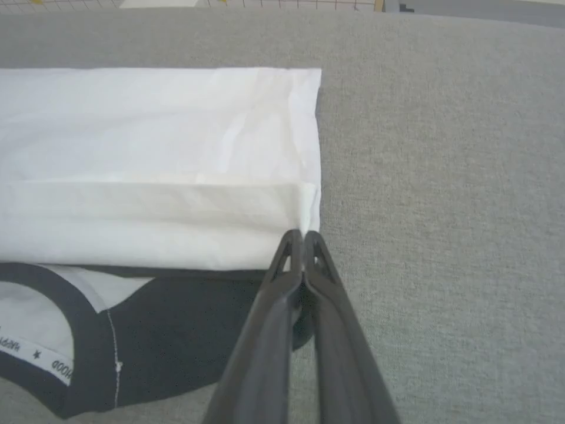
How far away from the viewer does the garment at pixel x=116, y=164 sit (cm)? roughly 18.1 cm
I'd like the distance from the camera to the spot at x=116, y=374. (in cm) roughly 14.6 cm
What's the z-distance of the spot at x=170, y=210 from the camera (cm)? roughly 15.7 cm
